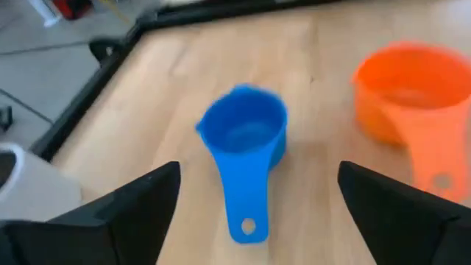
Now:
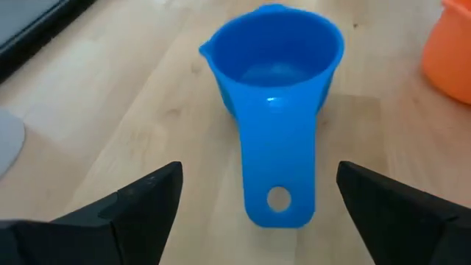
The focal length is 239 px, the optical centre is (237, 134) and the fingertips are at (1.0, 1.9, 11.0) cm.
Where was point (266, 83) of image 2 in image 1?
[241, 145]
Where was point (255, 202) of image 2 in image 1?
[234, 229]
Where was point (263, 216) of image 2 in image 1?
[240, 237]
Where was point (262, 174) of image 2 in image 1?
[238, 210]
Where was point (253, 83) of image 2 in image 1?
[232, 148]
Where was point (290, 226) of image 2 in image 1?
[255, 242]
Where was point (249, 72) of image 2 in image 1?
[232, 133]
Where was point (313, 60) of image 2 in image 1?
[271, 124]
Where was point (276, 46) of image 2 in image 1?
[248, 113]
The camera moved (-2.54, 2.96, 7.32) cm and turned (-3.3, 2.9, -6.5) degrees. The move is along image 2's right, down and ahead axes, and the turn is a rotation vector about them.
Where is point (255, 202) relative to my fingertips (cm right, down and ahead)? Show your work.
Same point in image 1: (234, 229)
Lens distortion: small
With the camera's turn undone = (234, 229) rotated by (3.3, -2.9, 6.5) degrees = (212, 212)
Parallax in x = 212 - 255 = -43 px
Pixels from centre = 212 - 237 = -25 px
Depth = (focal length * move right - pixels from centre * move ahead) / parallax = (239 * (-2.54) - (-25) * 7.32) / (-43) = (-607.06 - (-183)) / (-43) = -424.06 / (-43) = 9.9 cm
Right of the camera = (x - centre x) * depth / focal length = (255 - 237) * 9.9 / 239 = 0.7 cm
Down from the camera = (y - centre y) * depth / focal length = (202 - 134) * 9.9 / 239 = 2.8 cm
From the fingertips = (right, down, depth) - fingertips = (0.7, 2.8, 9.9) - (1.0, 1.9, 11.0) = (-0.3, 0.9, -1.1) cm
Would closing now pinch that exact spot? yes
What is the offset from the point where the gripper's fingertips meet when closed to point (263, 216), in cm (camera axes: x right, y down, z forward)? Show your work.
Same point in image 1: (240, 237)
Lens distortion: small
With the camera's turn undone = (240, 237) rotated by (3.3, -2.9, 6.5) degrees = (217, 220)
Parallax in x = 217 - 263 = -46 px
Pixels from centre = 217 - 237 = -20 px
Depth = (focal length * move right - pixels from centre * move ahead) / parallax = (239 * (-2.54) - (-20) * 7.32) / (-46) = (-607.06 - (-146.4)) / (-46) = -460.66 / (-46) = 10.0 cm
Right of the camera = (x - centre x) * depth / focal length = (263 - 237) * 10.0 / 239 = 1.1 cm
Down from the camera = (y - centre y) * depth / focal length = (216 - 134) * 10.0 / 239 = 3.4 cm
From the fingertips = (right, down, depth) - fingertips = (1.1, 3.4, 10.0) - (1.0, 1.9, 11.0) = (0.1, 1.5, -1.0) cm
Would closing now pinch that exact spot? maybe
